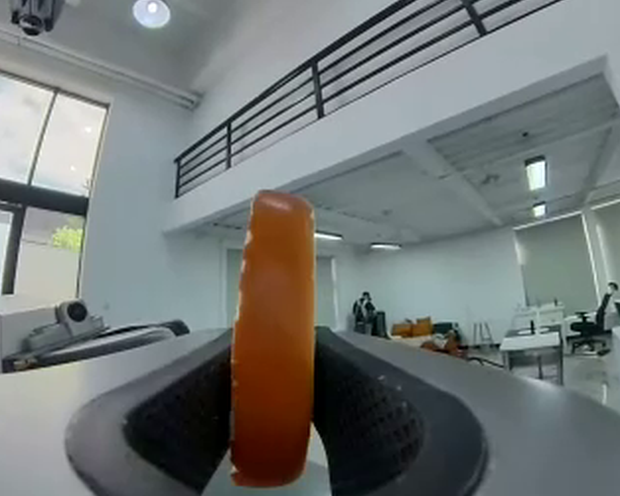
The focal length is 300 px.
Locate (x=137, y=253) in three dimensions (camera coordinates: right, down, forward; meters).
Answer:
(-2.622, 0.172, 4.163)

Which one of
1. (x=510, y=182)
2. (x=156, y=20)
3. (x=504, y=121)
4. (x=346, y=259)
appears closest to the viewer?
(x=504, y=121)

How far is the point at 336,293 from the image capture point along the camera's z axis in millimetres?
7737

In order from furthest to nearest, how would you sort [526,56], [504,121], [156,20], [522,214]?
[522,214]
[156,20]
[504,121]
[526,56]

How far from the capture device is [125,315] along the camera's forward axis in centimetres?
394.6

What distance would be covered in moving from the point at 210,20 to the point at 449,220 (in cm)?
582.5

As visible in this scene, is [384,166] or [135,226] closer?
[384,166]

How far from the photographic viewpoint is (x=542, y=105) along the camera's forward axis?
1.990m

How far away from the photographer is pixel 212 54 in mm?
4063

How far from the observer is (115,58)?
3719 millimetres

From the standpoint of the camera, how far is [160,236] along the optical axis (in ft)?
14.654

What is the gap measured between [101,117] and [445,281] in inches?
316.77

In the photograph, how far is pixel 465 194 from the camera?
146.88 inches

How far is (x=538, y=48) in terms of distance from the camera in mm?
1308

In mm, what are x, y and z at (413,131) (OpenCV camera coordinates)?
(720, -764, 1880)

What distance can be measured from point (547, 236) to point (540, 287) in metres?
1.114

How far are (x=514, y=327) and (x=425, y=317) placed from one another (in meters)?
2.090

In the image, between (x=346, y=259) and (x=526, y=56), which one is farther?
(x=346, y=259)

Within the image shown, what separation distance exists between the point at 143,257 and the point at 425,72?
4402mm

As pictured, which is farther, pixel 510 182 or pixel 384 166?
pixel 510 182

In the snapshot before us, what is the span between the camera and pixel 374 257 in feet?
27.293

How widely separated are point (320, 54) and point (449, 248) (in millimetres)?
5898

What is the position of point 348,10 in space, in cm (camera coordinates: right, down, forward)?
(48.1, -249.7, 256.4)
